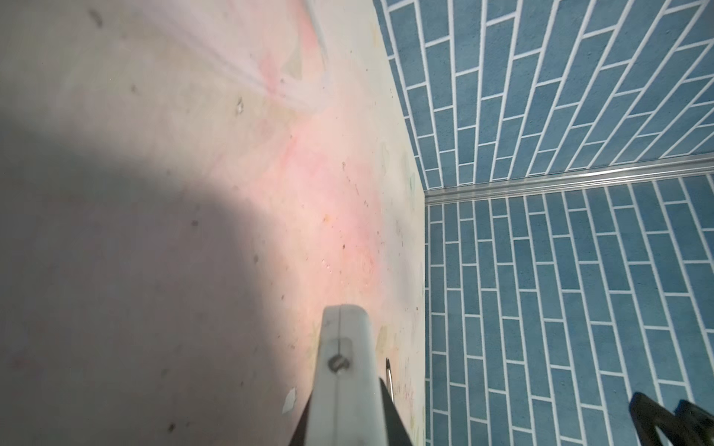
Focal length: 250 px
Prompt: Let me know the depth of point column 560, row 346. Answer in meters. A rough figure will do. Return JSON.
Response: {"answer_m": 0.55}

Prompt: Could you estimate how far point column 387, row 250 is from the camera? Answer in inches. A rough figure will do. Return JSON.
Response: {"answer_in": 13}

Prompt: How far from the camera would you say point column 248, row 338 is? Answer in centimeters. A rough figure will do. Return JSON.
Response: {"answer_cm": 11}

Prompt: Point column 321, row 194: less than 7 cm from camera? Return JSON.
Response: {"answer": false}

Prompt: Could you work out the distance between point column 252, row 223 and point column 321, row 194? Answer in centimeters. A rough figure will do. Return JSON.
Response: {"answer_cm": 7}

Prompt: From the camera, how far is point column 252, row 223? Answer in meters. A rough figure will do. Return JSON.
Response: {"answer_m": 0.11}

